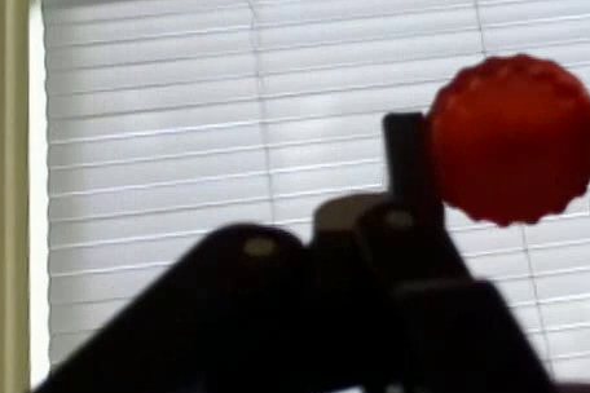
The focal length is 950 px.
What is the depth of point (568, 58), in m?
0.802
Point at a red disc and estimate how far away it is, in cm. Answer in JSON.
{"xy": [511, 116], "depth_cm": 15.7}
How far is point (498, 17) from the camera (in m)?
0.812
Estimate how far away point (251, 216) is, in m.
0.752
